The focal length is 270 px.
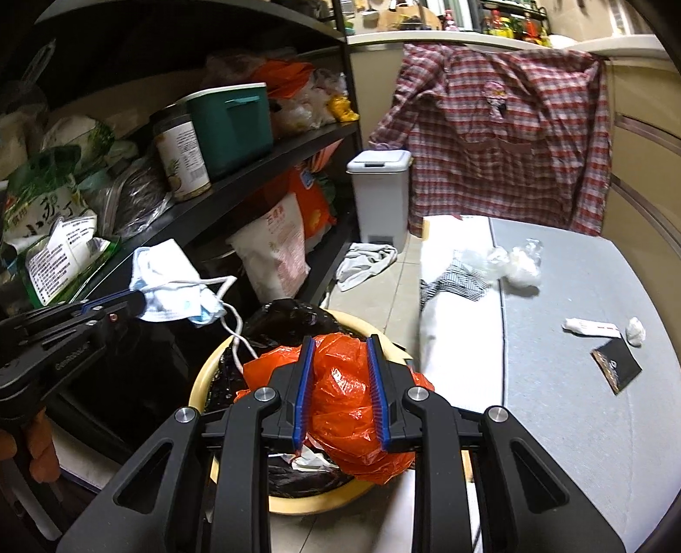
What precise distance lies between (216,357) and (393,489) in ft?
0.94

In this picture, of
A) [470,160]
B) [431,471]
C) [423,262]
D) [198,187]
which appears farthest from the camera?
[470,160]

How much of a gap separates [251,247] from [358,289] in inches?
16.33

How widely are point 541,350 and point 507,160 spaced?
2.562 feet

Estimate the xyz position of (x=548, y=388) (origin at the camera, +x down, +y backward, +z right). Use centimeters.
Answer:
(12.1, -20.5, 22.8)

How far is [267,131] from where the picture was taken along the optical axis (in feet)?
1.63

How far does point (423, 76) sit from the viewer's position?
70.5 cm

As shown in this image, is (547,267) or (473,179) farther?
(473,179)

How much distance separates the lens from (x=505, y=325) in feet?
0.93

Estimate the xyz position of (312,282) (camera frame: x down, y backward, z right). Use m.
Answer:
(0.017, -0.764, -0.079)

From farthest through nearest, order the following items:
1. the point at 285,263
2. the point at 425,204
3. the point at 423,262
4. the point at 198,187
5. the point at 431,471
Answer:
the point at 425,204, the point at 285,263, the point at 423,262, the point at 198,187, the point at 431,471

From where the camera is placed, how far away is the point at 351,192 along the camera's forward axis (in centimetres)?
110.4

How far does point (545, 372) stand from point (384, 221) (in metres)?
0.78

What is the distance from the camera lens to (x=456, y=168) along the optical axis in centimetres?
91.0

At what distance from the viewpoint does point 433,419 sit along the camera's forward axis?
6.2 cm

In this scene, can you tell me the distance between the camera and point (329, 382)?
11.6cm

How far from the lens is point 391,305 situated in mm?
780

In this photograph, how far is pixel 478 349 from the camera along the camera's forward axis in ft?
0.86

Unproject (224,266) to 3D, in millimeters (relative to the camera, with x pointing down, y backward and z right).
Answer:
(-24, -551, -255)

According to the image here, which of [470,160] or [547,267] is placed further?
[470,160]

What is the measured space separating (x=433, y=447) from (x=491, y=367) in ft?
0.81

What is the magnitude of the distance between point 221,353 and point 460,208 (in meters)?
1.01

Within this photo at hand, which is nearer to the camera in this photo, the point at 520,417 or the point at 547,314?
the point at 520,417
